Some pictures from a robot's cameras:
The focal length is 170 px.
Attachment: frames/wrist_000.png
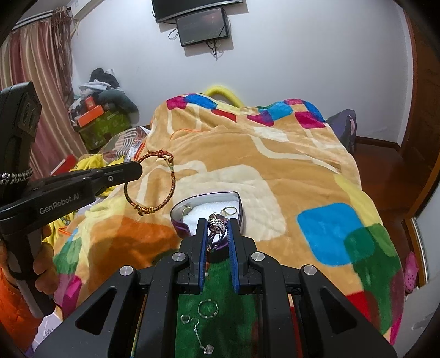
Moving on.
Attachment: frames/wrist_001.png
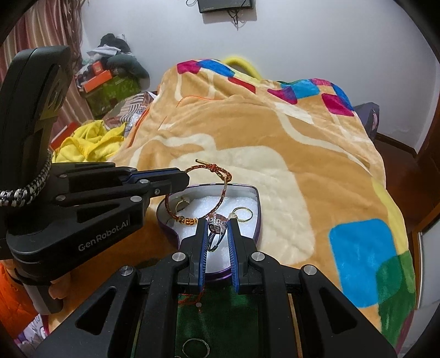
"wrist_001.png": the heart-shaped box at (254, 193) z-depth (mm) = 162
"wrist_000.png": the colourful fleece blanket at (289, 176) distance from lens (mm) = 283
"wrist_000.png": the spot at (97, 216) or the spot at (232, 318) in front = spot at (232, 318)
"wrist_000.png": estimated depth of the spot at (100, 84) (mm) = 1230
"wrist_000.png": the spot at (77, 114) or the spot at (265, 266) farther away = spot at (77, 114)
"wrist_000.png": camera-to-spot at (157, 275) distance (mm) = 64
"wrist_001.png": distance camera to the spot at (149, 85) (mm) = 1488
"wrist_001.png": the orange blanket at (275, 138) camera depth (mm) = 237
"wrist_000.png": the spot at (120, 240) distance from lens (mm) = 198
